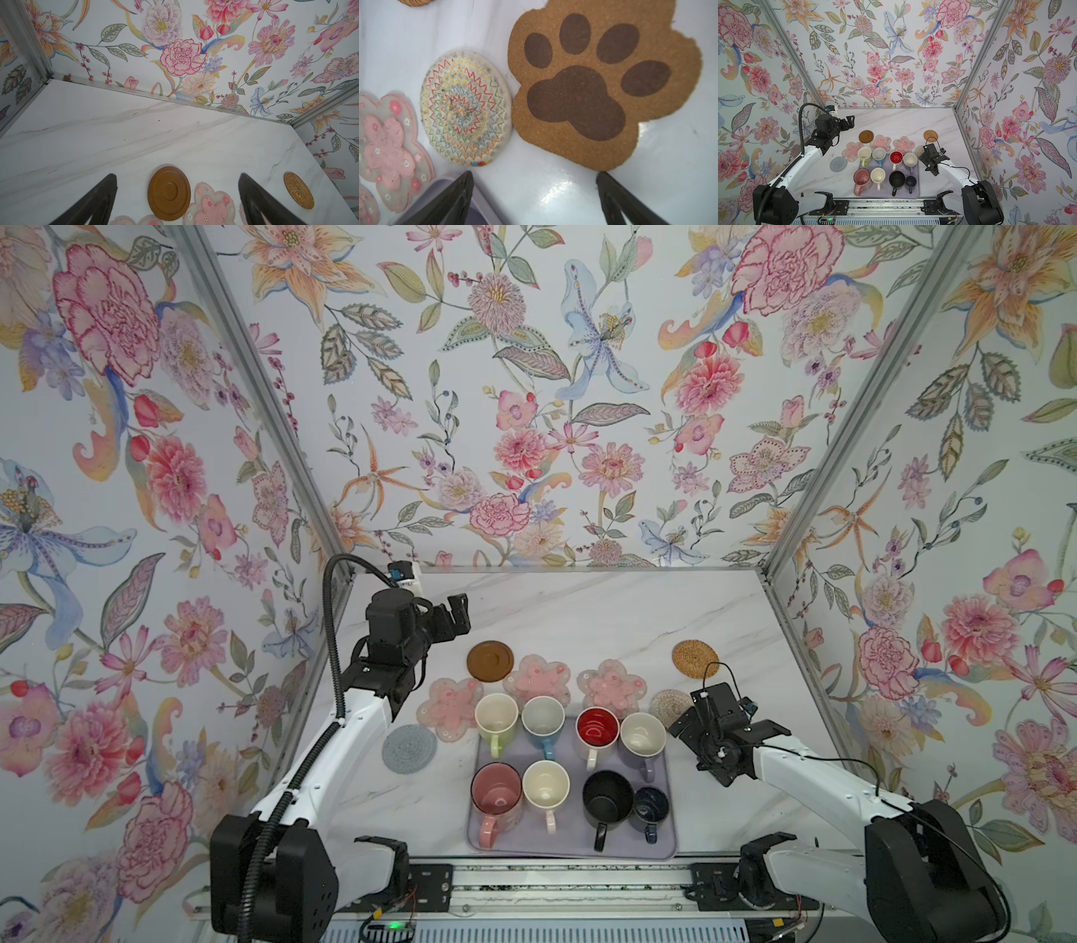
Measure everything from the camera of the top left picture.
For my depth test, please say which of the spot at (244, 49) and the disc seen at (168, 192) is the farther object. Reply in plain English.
My answer is the spot at (244, 49).
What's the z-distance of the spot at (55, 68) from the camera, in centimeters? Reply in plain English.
It's about 43.5cm away.
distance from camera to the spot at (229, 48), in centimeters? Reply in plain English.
I'd estimate 43.5cm.
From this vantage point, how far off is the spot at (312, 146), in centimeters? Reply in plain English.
It's about 66.5cm away.
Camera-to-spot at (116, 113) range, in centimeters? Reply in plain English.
Looks like 40.6cm.
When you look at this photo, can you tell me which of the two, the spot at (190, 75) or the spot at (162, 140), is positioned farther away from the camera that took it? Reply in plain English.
The farther one is the spot at (190, 75).
